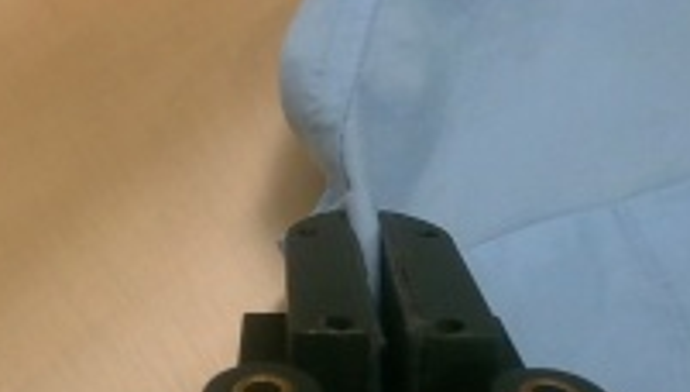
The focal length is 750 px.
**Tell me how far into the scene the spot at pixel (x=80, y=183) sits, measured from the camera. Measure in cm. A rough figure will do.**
13 centimeters

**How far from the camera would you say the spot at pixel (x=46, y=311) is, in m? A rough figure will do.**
0.12 meters

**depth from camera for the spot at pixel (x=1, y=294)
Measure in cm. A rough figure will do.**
12 centimeters

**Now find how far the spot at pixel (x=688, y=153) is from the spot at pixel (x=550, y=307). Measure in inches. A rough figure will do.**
2 inches

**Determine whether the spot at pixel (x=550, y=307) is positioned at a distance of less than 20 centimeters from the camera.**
yep

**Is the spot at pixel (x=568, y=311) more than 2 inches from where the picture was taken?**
yep

